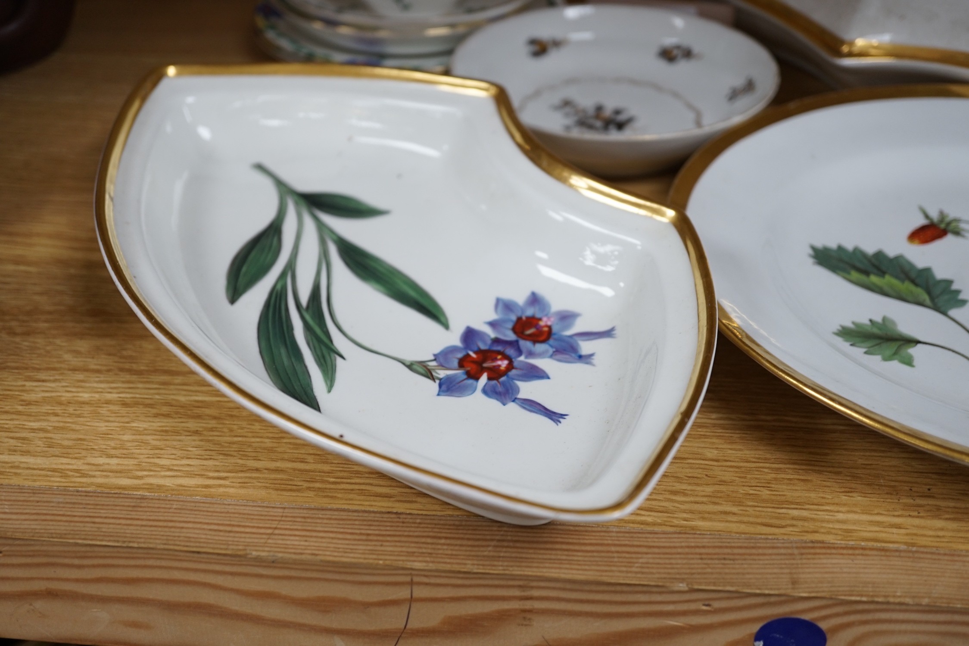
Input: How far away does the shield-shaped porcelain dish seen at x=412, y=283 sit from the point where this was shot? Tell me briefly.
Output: Somewhere near 18.5 inches.
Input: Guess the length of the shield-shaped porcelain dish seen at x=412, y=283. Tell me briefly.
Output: Roughly 11.0 inches at its longest.
